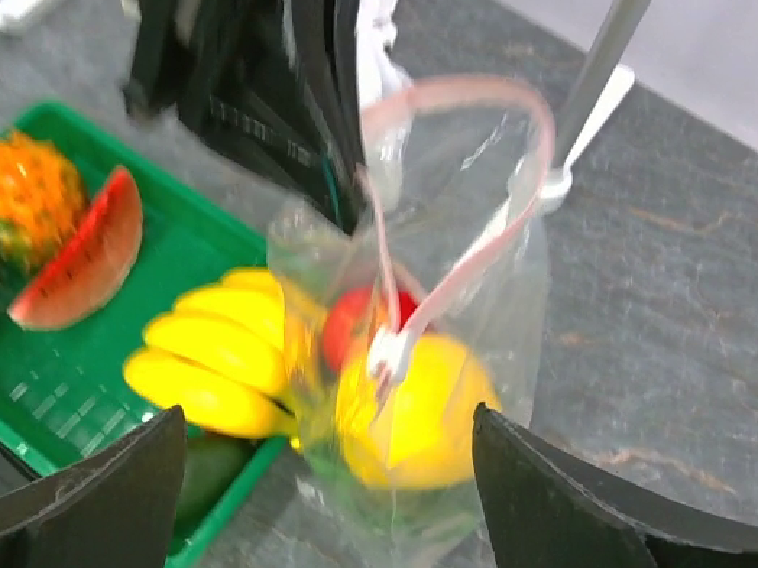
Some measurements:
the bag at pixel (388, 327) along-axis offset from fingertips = 45 mm
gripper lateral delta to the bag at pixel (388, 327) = right by 19 mm
